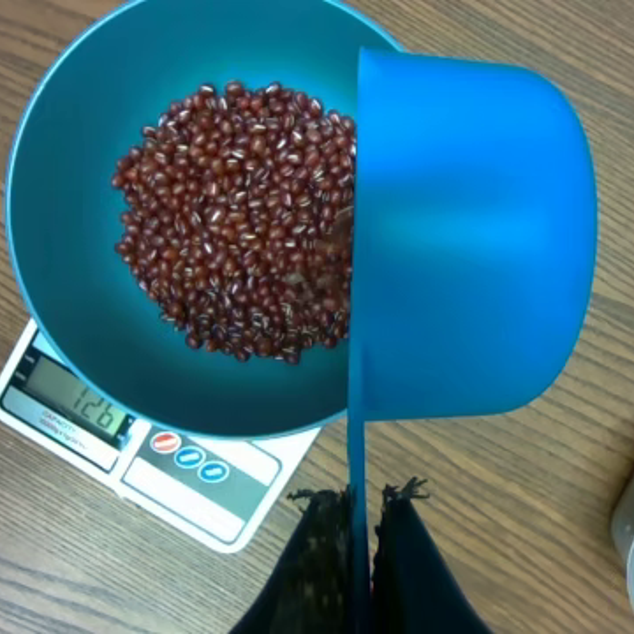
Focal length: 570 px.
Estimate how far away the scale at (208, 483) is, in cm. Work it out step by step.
True span: about 15.4 cm
Opposite edges: (7, 360), (278, 495)
Apparent span = sqrt((278 - 7)^2 + (495 - 360)^2) = 303 px
Depth = focal length * true span / apparent span = 570 * 15.4 / 303 = 29.0 cm
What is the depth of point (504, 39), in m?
0.309
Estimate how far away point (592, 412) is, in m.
0.316
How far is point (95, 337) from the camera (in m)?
0.225
